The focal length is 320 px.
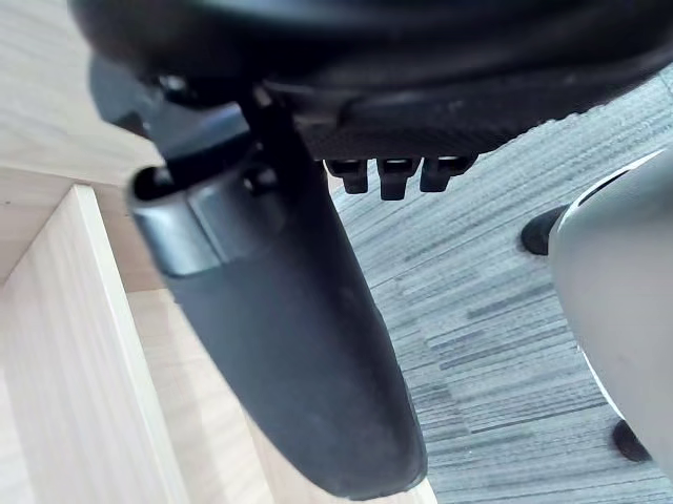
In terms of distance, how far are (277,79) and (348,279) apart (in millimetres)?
36

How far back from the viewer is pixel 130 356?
31.6 cm

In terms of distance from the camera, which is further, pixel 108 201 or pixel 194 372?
pixel 194 372

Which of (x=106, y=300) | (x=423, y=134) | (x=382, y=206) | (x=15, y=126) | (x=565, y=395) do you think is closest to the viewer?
(x=423, y=134)

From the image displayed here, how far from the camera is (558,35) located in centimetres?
4.1

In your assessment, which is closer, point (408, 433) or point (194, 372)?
point (408, 433)

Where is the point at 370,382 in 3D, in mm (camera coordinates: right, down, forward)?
(6, 27, 67)

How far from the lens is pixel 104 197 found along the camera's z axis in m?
0.364

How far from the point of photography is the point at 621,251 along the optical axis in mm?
131

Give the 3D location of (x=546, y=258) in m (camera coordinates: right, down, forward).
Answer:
(0.338, 0.006, 0.532)

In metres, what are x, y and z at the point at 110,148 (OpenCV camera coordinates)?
(-0.234, -0.107, 0.317)

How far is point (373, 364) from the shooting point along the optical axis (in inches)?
2.64

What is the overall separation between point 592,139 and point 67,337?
2.511 feet

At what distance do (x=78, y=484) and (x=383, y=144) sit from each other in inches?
20.28

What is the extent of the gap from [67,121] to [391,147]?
0.338 meters

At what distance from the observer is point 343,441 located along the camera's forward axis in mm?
69

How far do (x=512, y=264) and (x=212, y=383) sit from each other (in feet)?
2.257

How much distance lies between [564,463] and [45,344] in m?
0.781

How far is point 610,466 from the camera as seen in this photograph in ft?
1.621

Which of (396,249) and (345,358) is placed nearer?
(345,358)

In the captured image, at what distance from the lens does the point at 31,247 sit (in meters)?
0.385

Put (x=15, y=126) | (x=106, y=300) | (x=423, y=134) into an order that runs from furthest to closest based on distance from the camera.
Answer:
(x=106, y=300) → (x=15, y=126) → (x=423, y=134)

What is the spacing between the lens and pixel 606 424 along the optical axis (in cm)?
49.7
